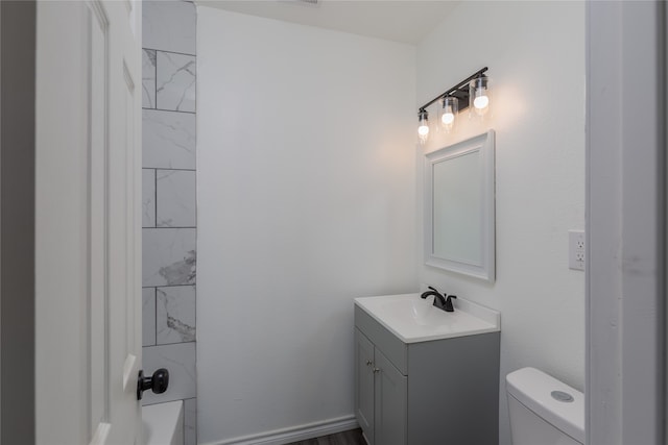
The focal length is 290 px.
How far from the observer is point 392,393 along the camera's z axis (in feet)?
4.30

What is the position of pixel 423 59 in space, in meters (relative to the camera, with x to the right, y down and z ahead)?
(0.58, -1.05, 1.88)

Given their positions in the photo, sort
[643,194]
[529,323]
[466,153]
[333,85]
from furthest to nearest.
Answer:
[333,85], [466,153], [529,323], [643,194]

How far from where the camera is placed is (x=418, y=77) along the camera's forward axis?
1.94 m

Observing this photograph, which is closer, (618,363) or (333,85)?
(618,363)

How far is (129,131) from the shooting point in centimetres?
65

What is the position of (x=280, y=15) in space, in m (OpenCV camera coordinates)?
(-0.31, -1.19, 1.67)

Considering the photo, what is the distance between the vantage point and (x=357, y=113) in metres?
1.86

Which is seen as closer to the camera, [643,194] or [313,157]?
[643,194]

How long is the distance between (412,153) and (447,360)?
4.19 ft

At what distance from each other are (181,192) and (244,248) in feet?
1.47

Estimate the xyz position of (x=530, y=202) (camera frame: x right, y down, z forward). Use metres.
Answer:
(0.80, -0.08, 1.19)

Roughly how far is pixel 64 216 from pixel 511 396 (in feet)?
4.28

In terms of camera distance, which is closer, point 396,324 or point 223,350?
point 396,324

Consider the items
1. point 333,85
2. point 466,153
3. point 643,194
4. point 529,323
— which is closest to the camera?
point 643,194

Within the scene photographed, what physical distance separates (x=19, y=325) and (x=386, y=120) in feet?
6.36

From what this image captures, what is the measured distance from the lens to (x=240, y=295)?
167 cm

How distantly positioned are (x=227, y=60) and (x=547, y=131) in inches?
63.6

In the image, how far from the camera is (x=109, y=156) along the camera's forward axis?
19.2 inches

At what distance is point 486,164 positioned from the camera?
138 centimetres

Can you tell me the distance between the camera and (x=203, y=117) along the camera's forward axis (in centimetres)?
161

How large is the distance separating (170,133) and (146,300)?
0.88 meters

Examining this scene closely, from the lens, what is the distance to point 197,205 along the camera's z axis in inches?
62.8
